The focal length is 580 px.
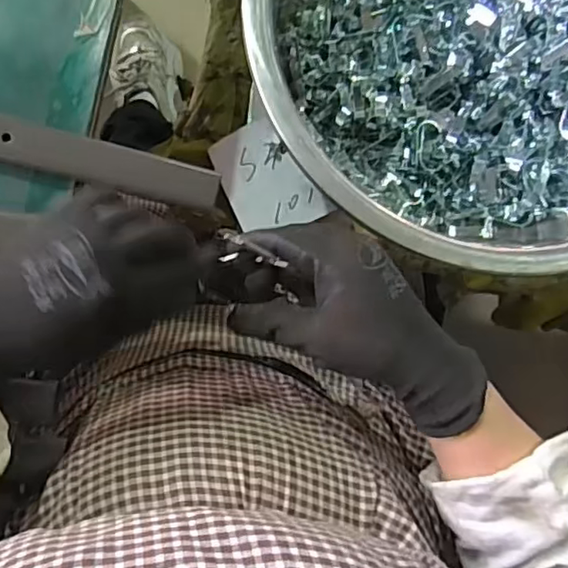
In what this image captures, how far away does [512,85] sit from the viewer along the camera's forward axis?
509 millimetres

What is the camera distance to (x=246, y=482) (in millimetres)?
324

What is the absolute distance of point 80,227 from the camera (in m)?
0.285

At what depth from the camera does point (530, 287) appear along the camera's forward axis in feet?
1.871

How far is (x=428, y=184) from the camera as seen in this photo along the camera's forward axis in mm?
510

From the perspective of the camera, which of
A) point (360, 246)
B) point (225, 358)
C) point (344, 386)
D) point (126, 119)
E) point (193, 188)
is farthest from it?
point (126, 119)

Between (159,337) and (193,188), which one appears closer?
(193,188)

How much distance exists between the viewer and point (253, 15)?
1.380ft

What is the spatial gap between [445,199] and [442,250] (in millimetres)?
106

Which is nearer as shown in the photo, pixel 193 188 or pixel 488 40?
pixel 193 188

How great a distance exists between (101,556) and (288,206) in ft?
1.173

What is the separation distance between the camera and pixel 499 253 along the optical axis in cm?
42.5

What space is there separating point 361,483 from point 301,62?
343mm

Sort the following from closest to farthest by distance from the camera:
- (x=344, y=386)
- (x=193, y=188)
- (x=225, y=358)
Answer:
1. (x=193, y=188)
2. (x=225, y=358)
3. (x=344, y=386)

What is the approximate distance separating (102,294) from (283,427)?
0.486ft

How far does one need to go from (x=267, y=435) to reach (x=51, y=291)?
0.154 m

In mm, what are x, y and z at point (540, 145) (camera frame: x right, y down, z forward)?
(214, -117, 511)

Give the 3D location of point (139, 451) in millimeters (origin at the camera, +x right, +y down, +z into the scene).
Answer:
(-85, 97, 330)

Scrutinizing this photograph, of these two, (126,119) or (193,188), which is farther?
(126,119)

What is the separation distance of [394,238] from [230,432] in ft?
0.585

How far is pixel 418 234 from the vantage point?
0.415 meters

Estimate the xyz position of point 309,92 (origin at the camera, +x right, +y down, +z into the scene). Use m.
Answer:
(0.020, -0.164, 0.499)

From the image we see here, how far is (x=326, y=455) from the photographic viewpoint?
35.6 cm
